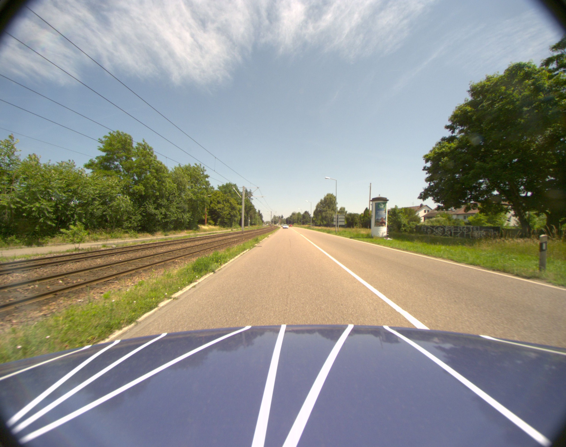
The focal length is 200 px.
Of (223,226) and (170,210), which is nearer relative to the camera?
(170,210)

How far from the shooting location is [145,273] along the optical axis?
6771 millimetres

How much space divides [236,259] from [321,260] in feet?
13.2

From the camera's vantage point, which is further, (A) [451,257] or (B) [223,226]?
(B) [223,226]

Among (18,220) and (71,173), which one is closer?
(18,220)

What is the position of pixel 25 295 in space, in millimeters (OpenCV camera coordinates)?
(-6154, 1659, 4728)

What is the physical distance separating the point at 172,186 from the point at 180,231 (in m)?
7.72

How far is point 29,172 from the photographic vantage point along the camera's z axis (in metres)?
13.1

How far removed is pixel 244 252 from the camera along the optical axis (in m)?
11.6

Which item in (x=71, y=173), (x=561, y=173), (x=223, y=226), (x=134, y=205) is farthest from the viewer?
(x=223, y=226)

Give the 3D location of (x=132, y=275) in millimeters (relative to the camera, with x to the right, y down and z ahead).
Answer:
(-4857, 1590, 6375)

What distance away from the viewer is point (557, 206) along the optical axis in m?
13.9

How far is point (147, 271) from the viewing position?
23.0ft

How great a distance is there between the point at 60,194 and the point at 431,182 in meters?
36.8

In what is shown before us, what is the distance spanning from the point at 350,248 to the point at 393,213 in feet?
89.8

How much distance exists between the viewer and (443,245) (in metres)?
13.7

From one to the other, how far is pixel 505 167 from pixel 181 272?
21.0m

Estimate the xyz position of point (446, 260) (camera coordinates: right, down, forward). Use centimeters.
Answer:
(689, 146, 845)

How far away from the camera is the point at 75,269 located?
23.6ft

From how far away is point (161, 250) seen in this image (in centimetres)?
1238

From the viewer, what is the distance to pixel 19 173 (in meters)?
12.9

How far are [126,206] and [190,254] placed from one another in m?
14.6

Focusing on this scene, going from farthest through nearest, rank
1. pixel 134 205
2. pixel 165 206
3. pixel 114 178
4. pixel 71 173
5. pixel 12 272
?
pixel 165 206 → pixel 134 205 → pixel 114 178 → pixel 71 173 → pixel 12 272
